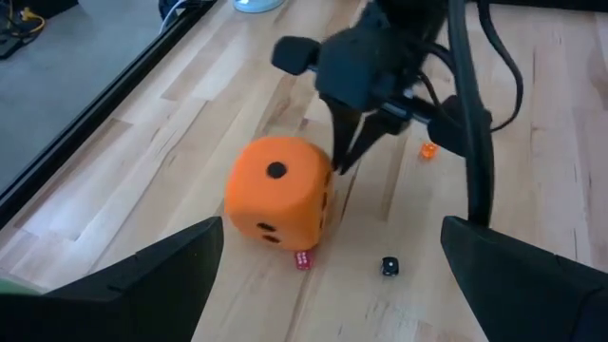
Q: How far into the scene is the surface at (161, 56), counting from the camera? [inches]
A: I'd say 19.7 in.
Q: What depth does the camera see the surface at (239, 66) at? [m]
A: Estimated at 0.468 m.
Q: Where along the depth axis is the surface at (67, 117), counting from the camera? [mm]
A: Estimated at 1803 mm.
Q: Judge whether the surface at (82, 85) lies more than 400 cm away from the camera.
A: no
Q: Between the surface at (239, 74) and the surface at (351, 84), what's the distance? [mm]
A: Around 305 mm, point to point.
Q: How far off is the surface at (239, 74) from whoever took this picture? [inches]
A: Maybe 18.0 in.
